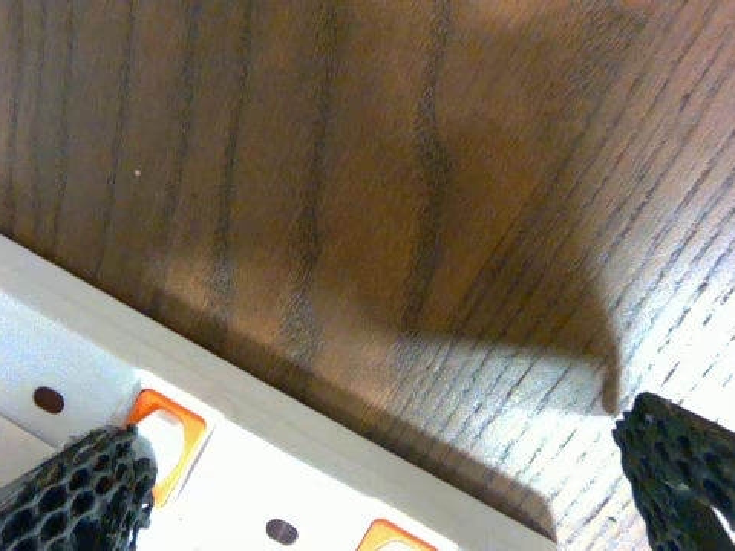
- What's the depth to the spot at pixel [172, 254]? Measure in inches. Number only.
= 4.4
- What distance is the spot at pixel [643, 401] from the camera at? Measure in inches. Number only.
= 3.5
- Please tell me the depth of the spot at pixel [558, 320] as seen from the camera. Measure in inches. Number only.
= 4.0
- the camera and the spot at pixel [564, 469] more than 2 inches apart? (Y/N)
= Y
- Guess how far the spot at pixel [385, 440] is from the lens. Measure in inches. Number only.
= 4.5
